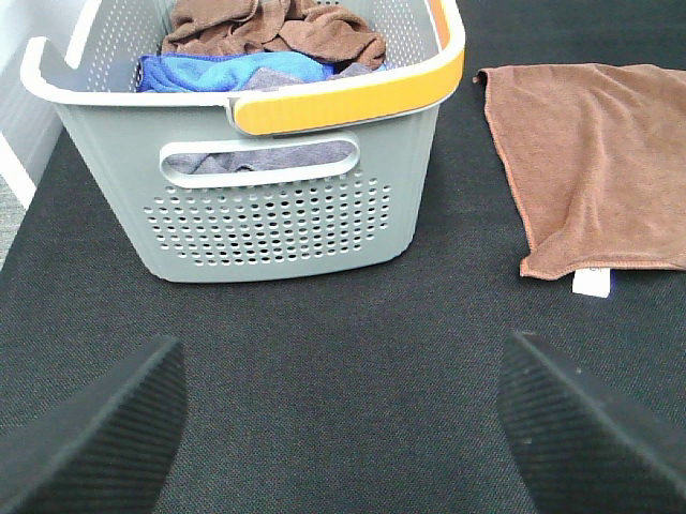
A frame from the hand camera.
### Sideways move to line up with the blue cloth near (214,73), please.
11.0 cm left

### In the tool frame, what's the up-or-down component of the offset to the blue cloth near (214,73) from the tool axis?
3.6 cm up

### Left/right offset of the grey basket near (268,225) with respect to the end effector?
4.8 cm left

